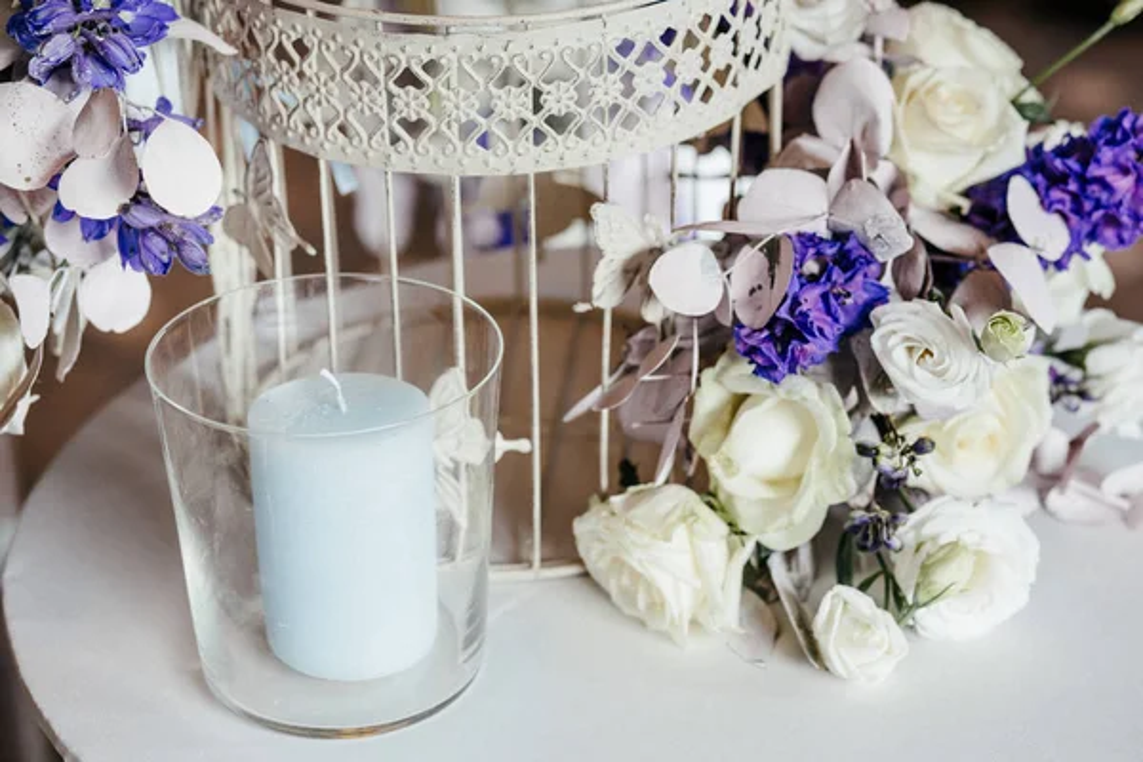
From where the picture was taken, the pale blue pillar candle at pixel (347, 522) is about 33.9 inches away.
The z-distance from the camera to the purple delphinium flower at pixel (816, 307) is 35.0 inches.
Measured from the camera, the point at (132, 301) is 35.4 inches away.
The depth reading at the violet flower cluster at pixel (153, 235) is 33.3 inches.
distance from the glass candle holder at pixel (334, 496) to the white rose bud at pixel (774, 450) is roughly 7.2 inches
